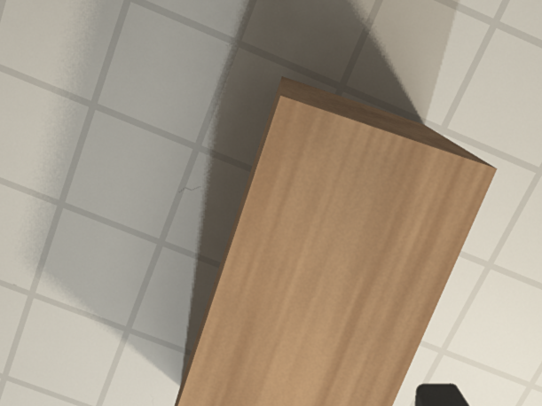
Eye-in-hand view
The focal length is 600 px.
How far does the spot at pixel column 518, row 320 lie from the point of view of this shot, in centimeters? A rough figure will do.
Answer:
It's 23 cm away.
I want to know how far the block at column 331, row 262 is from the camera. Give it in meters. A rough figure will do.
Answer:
About 0.15 m from the camera.
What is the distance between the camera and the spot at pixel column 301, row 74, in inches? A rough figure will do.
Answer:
Depth: 8 in.
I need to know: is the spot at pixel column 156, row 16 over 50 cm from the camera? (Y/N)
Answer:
N
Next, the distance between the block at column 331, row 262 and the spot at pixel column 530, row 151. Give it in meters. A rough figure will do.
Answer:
Just about 0.11 m.
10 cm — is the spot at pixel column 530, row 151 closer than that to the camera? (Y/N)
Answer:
N
